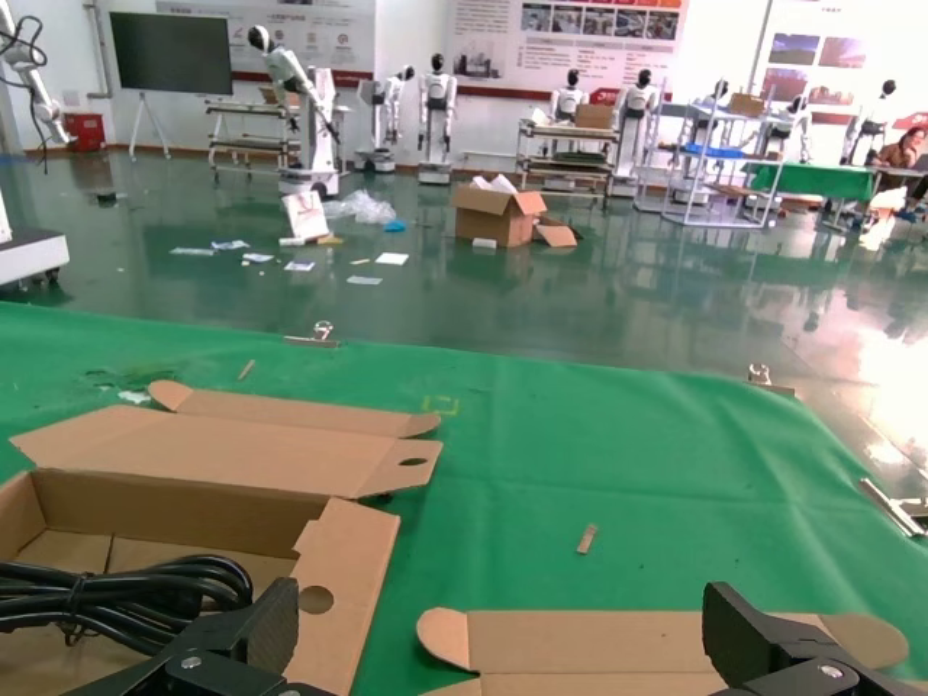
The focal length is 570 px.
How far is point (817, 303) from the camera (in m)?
3.575
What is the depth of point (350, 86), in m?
5.694
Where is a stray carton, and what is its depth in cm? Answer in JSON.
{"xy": [498, 216], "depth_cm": 405.7}
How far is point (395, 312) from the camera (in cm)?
297.4
